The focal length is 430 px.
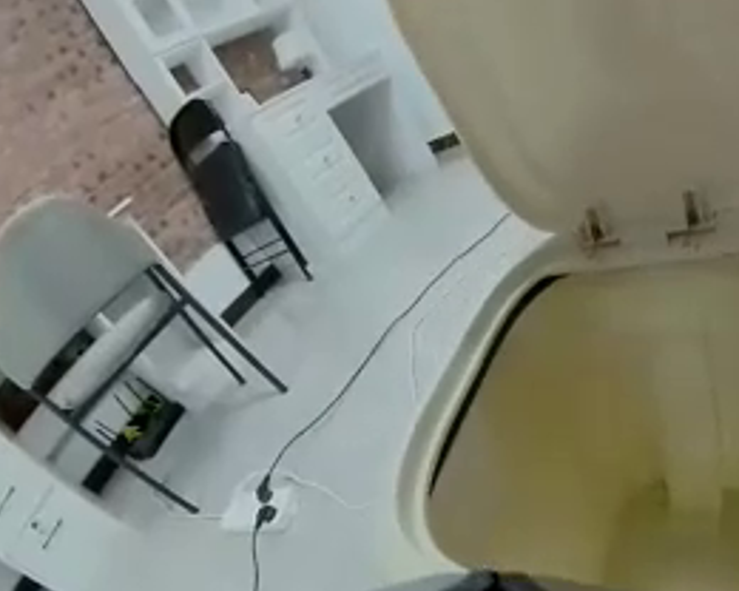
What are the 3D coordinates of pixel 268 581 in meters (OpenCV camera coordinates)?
(-0.222, 0.536, 0.738)

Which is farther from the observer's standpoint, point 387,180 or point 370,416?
point 387,180

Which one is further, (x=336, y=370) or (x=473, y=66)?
(x=336, y=370)

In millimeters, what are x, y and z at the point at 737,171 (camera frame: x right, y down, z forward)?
(193, -77, 178)

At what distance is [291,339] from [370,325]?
0.439 meters

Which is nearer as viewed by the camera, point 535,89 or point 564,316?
point 535,89

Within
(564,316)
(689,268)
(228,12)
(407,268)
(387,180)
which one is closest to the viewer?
(689,268)

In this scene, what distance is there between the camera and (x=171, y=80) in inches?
77.96

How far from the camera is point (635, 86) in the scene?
18.4 centimetres

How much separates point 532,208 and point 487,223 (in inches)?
47.72

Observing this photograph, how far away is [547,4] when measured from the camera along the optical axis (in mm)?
180

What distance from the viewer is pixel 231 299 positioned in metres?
2.327

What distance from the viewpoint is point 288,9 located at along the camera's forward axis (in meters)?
2.459

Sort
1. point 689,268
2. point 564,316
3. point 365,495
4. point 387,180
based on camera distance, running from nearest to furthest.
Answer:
point 689,268
point 564,316
point 365,495
point 387,180

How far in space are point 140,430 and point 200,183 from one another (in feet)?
3.841

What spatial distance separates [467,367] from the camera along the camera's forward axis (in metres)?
0.245

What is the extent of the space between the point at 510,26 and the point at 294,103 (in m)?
1.957

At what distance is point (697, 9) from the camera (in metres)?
0.142

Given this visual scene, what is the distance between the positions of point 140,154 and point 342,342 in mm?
1567

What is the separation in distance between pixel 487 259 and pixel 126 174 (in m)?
1.819

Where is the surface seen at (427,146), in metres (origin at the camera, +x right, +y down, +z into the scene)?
(0.327, -0.914, 2.592)

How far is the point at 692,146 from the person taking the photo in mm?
186

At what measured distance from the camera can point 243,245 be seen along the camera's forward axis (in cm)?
233.8
